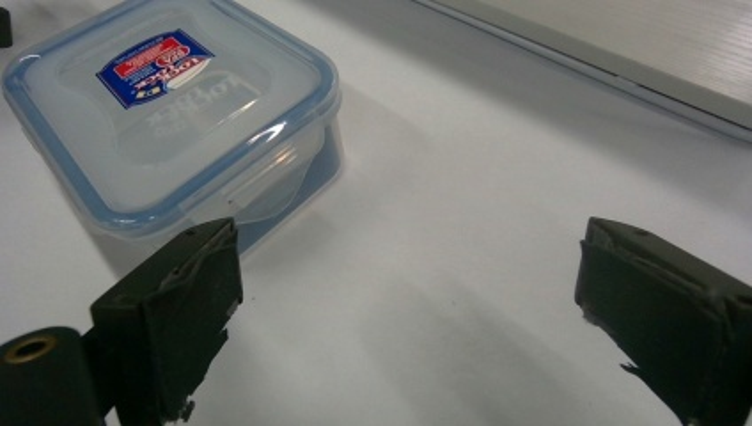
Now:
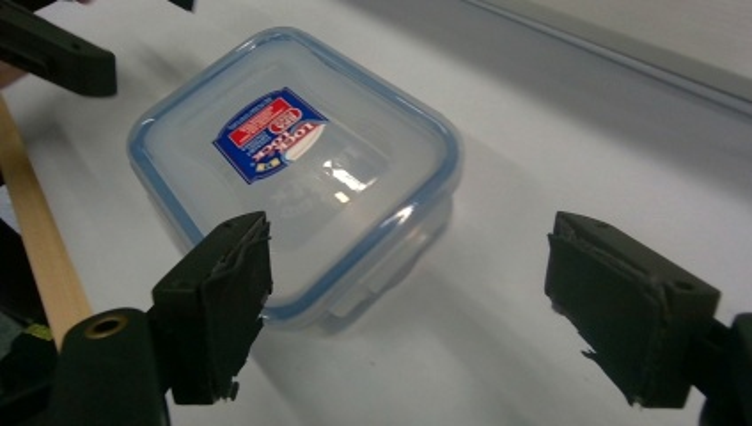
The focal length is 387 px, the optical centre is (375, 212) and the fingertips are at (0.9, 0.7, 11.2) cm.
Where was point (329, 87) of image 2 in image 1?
[220, 29]
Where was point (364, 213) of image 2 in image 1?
[236, 131]
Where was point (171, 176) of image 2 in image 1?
[46, 104]
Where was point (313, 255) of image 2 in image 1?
[179, 168]
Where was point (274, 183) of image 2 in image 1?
[151, 108]
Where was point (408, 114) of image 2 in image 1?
[291, 51]
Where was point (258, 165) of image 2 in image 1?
[138, 93]
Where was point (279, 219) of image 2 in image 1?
[151, 139]
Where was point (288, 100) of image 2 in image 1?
[179, 39]
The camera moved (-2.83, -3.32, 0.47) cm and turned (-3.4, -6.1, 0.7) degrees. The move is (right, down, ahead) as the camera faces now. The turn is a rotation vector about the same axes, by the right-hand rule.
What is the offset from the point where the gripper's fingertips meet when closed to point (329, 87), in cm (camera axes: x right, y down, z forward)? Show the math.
In image 1: (220, 29)
Lens distortion: small
With the camera's turn undone = (220, 29) rotated by (3.4, 6.1, -0.7) degrees = (260, 9)
Shift in y = 9 - 87 = -78 px
Pixels from centre = 9 - 212 = -203 px
Depth = (focal length * move down - pixels from centre * move ahead) / shift = (387 * (-3.32) - (-203) * 0.47) / (-78) = (-1284.84 - (-95.41)) / (-78) = -1189.43 / (-78) = 15.2 cm
Right of the camera = (x - centre x) * depth / focal length = (329 - 375) * 15.2 / 387 = -1.8 cm
Down from the camera = (y - centre y) * depth / focal length = (87 - 212) * 15.2 / 387 = -4.9 cm
From the fingertips = (right, down, depth) - fingertips = (-1.8, -4.9, 15.2) - (0.9, 0.7, 11.2) = (-2.7, -5.6, 4.0) cm
Between the fingers? no
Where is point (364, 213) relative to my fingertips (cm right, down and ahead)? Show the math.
In image 1: (236, 131)
Lens distortion: small
With the camera's turn undone = (236, 131) rotated by (3.4, 6.1, -0.7) degrees = (278, 111)
Shift in y = 111 - 213 = -102 px
Pixels from centre = 111 - 212 = -101 px
Depth = (focal length * move down - pixels from centre * move ahead) / shift = (387 * (-3.32) - (-101) * 0.47) / (-102) = (-1284.84 - (-47.47)) / (-102) = -1237.37 / (-102) = 12.1 cm
Right of the camera = (x - centre x) * depth / focal length = (364 - 375) * 12.1 / 387 = -0.3 cm
Down from the camera = (y - centre y) * depth / focal length = (213 - 212) * 12.1 / 387 = 0.0 cm
From the fingertips = (right, down, depth) - fingertips = (-0.3, 0.0, 12.1) - (0.9, 0.7, 11.2) = (-1.2, -0.7, 0.9) cm
Between the fingers? maybe
